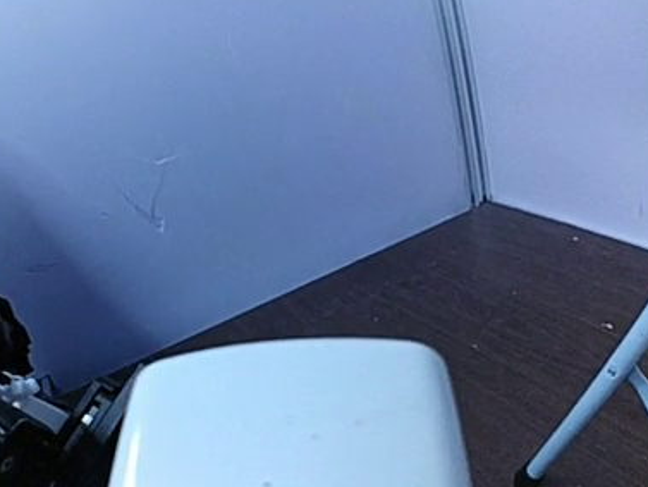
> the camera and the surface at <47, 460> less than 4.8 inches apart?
No
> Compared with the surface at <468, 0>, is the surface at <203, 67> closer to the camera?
Yes
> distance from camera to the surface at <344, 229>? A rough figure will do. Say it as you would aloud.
Thirty-four inches
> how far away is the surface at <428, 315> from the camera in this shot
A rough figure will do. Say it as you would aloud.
Twenty-five inches
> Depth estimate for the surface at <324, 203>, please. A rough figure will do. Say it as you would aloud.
Thirty-three inches
